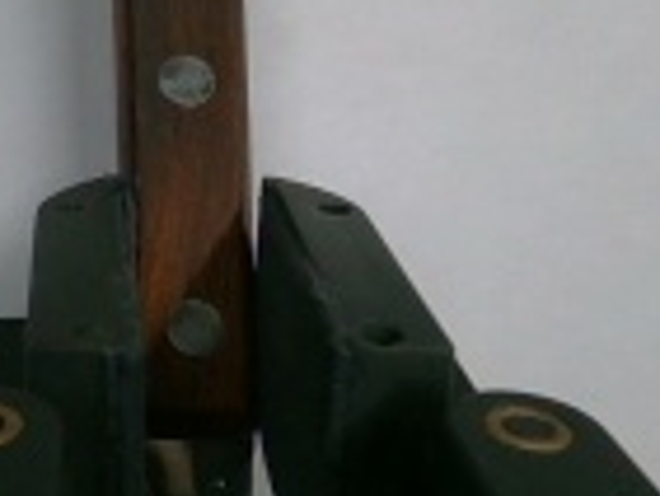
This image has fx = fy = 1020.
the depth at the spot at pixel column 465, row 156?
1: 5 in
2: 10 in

1: 5 in

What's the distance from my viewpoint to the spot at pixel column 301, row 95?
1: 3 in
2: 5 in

2: 5 in

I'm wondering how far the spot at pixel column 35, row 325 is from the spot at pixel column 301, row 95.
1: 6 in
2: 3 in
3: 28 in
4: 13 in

2: 3 in

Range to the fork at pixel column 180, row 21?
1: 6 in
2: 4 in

2: 4 in

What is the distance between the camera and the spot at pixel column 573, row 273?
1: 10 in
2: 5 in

2: 5 in

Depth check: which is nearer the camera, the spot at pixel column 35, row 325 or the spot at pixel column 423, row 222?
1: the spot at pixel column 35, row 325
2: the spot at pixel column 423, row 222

1: the spot at pixel column 35, row 325

